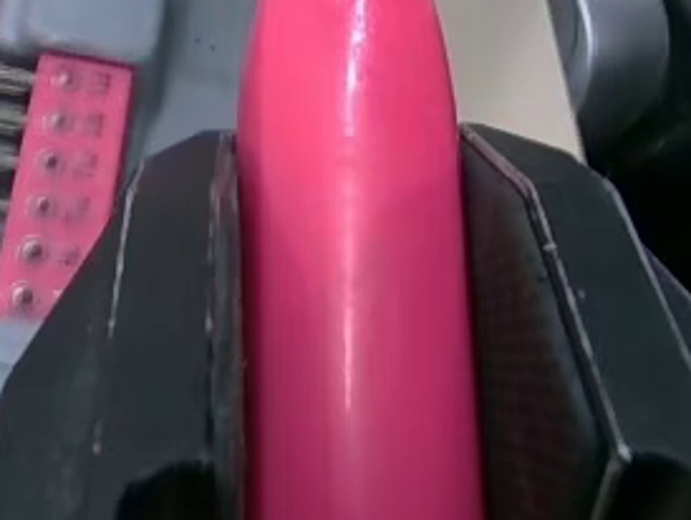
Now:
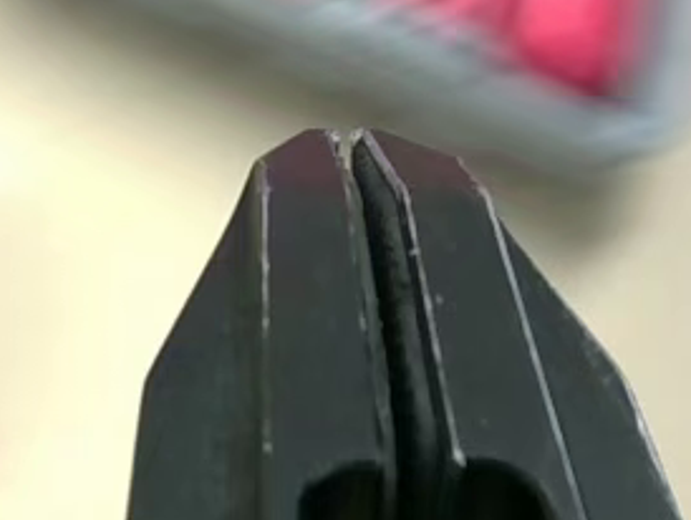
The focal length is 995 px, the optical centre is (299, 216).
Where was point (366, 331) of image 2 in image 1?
on the gripper
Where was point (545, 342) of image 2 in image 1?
on the gripper
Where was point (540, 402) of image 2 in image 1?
on the gripper
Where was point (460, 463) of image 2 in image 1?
on the gripper
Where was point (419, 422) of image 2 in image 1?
on the gripper
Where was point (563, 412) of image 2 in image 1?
on the gripper
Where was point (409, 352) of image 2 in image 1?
on the gripper
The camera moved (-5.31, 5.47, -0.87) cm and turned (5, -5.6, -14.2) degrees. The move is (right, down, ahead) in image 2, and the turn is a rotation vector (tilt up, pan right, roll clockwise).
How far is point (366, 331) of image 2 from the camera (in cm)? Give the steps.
Same point in image 1: it moves with the camera, so can't triangulate
Depth by eye ≈ 6.5 cm
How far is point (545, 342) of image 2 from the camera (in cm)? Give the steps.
Same point in image 1: it moves with the camera, so can't triangulate
Depth by eye ≈ 6.6 cm
